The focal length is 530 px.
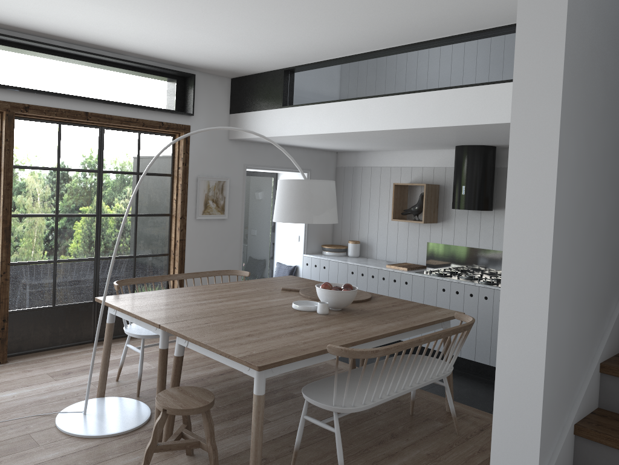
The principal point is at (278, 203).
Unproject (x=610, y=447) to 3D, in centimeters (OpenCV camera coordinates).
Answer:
(125, 91, 200)

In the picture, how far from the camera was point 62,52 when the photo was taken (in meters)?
4.92

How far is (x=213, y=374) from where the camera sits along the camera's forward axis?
4.58m

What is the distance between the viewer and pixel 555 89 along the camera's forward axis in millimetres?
1879

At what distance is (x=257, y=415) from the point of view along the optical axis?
2.70 metres

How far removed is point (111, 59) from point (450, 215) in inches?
159

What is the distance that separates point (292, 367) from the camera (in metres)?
2.86

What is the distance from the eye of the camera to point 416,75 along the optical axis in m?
4.42

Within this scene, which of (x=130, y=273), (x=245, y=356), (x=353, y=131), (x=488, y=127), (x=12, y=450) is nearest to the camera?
(x=245, y=356)

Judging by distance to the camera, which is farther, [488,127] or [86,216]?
[86,216]

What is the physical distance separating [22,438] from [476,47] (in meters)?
4.12

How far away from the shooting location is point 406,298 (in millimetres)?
5923

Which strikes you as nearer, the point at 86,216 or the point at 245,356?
the point at 245,356

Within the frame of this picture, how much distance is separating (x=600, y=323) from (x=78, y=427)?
3.07m

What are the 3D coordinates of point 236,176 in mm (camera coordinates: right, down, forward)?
(-493, -320, 6257)

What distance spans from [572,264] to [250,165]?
465cm

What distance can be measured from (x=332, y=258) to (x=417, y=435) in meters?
3.37

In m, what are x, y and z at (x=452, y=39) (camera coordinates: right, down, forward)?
(1.34, -1.27, 4.14)

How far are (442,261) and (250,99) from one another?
2.90 metres

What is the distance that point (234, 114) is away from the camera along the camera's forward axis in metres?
6.07

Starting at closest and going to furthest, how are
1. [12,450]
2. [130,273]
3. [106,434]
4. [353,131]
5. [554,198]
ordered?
1. [554,198]
2. [12,450]
3. [106,434]
4. [353,131]
5. [130,273]

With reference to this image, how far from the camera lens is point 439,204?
6.27 meters

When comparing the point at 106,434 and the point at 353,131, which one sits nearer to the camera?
the point at 106,434
